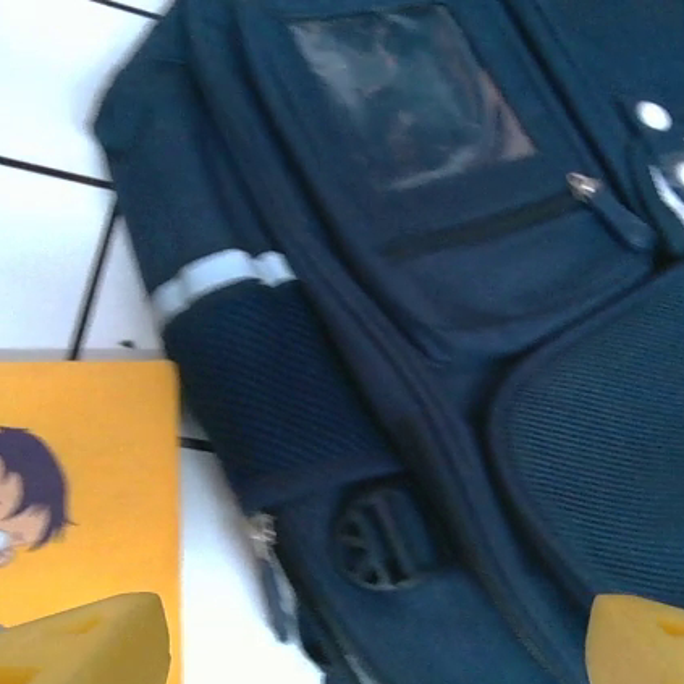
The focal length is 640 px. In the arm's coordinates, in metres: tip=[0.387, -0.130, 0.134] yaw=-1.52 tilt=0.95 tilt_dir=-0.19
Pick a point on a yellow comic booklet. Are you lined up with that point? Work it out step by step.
Yellow comic booklet: pixel (0, 502)
Going straight down, the gripper lands at: (253, 662)
Gap right in the image ≈ -0.078 m
Gap up in the image ≈ 0.040 m
Image right, in the arm's axes = (cos(yaw), sin(yaw)) = (cos(-1.52), sin(-1.52)) = (0.051, -0.999)
Image up, in the arm's axes = (-sin(yaw), cos(yaw)) = (0.999, 0.051)
Move = gap right × image right + gap up × image up = -0.078 × (0.051, -0.999) + 0.040 × (0.999, 0.051) = (0.036, 0.080) m
Target = tip + move = (0.387, -0.130) + (0.036, 0.080) = (0.423, -0.050) m
Length of the move = √(0.036² + 0.080²) = 0.088 m
Lined up (within 0.02 m)? 0.088 ≥ 0.02, so no
